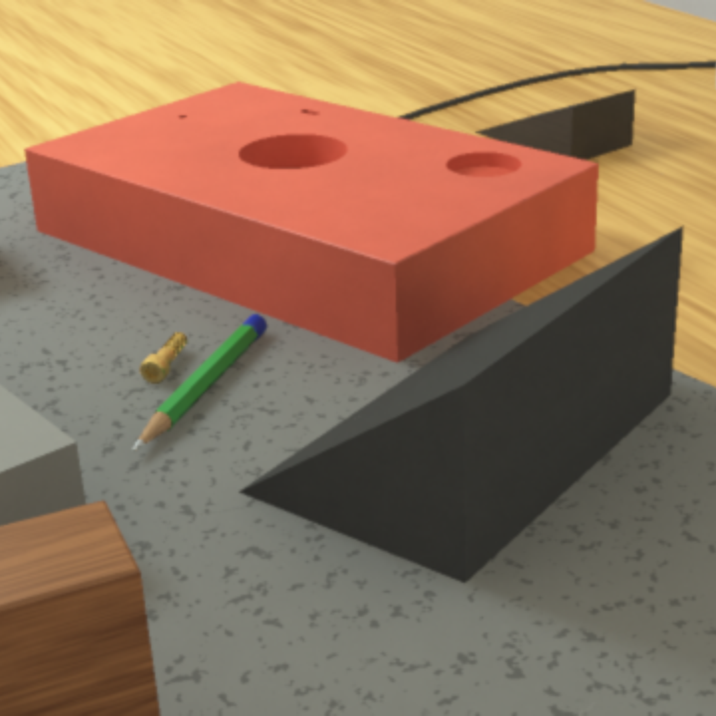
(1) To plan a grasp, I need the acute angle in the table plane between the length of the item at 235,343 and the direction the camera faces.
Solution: about 22 degrees
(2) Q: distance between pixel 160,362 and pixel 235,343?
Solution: about 1.1 in
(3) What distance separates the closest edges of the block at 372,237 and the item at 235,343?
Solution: about 0.4 in
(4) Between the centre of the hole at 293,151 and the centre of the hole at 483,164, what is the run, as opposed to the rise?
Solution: about 3.2 in
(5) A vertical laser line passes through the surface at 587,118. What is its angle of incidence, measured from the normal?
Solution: about 90 degrees
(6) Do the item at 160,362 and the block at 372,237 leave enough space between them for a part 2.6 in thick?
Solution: no
